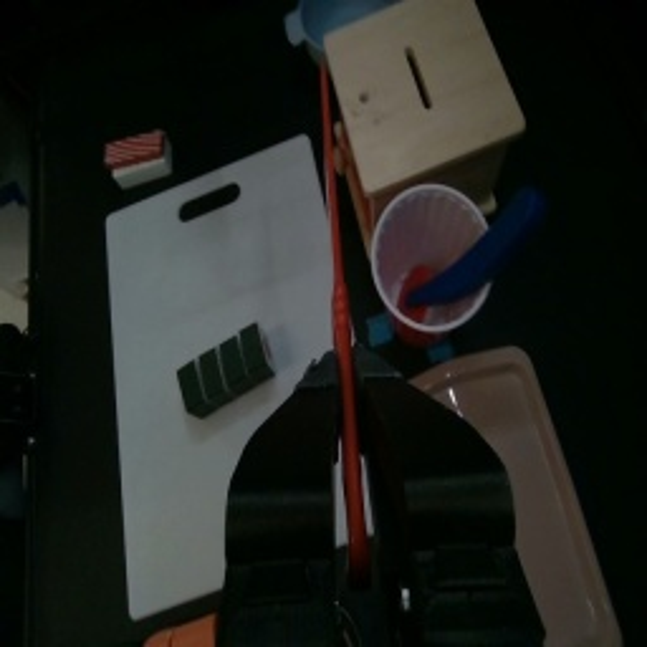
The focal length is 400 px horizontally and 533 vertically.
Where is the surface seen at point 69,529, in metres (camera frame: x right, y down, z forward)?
(-0.274, 0.164, 0.418)

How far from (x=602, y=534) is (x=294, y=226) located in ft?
1.277

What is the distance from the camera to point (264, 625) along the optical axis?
6.5 cm

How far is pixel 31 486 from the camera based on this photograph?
1.428ft

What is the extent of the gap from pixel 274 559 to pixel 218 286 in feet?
1.376

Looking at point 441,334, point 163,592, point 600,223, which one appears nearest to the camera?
point 441,334

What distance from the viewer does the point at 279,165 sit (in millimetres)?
501

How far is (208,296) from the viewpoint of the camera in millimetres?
467

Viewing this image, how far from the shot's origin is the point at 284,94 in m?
0.530

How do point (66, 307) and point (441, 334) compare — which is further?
point (66, 307)

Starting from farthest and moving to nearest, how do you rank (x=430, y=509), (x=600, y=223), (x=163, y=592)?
(x=600, y=223) → (x=163, y=592) → (x=430, y=509)

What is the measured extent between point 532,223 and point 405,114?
146mm

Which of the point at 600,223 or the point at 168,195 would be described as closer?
the point at 600,223

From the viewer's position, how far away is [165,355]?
45.5 centimetres

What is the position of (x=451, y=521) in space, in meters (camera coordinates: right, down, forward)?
(0.023, 0.027, 0.071)

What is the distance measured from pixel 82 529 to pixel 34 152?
1.342 ft

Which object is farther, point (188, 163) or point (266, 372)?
point (188, 163)

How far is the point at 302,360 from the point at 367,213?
13.9cm

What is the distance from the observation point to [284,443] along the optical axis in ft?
0.278

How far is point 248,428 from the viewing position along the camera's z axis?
1.379 ft

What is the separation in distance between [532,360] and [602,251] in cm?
12.4

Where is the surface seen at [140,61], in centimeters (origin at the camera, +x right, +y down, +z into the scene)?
(-27.7, -29.2, 58.2)

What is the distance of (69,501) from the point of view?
426 millimetres
